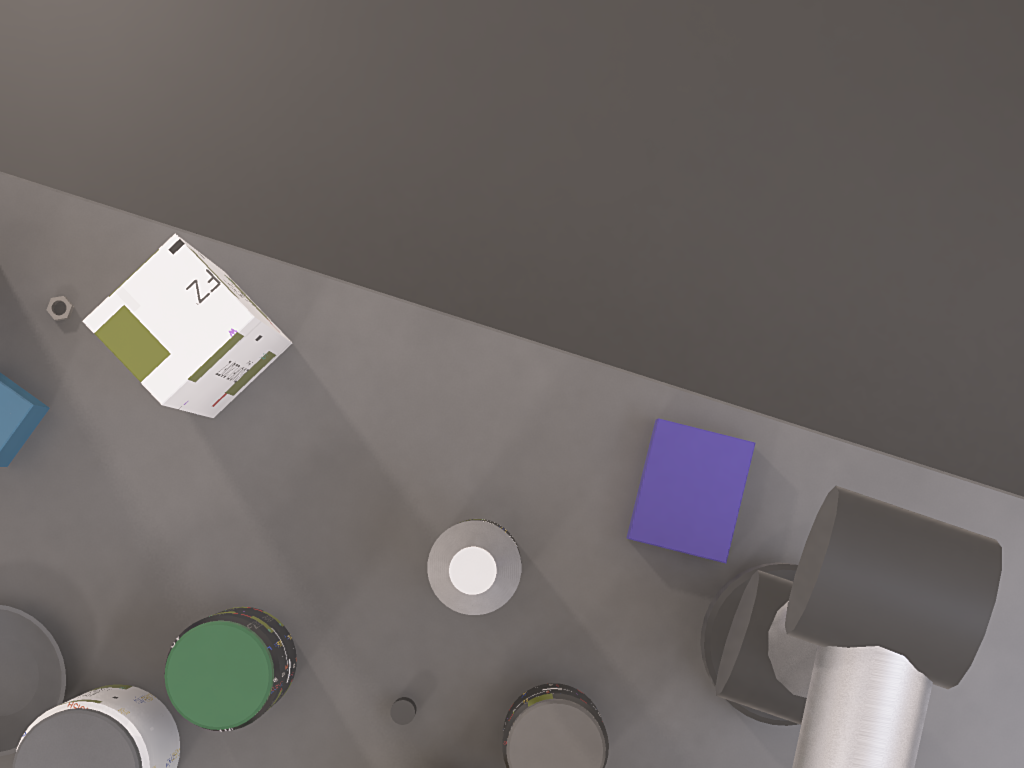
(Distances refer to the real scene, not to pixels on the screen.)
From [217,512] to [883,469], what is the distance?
48.0cm

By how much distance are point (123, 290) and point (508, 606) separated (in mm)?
382

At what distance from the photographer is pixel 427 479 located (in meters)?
1.472

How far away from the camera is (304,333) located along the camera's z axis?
1478 mm

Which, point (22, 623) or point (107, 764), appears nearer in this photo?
point (107, 764)

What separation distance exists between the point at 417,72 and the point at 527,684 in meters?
1.025

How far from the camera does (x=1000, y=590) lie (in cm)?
146.7

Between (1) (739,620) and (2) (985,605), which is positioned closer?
(2) (985,605)

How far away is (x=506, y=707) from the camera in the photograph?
1463 millimetres

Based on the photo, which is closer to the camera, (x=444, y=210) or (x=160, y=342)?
(x=160, y=342)

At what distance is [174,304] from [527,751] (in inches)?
14.94

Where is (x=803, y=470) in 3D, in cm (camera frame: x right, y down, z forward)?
(21.0, 6.2, 147.2)

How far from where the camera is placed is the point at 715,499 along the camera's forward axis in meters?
1.442

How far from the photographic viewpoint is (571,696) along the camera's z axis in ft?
4.538

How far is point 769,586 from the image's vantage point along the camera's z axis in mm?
1314

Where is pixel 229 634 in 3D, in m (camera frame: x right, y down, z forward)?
(-0.185, 0.164, 1.337)

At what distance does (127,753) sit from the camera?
4.319 feet
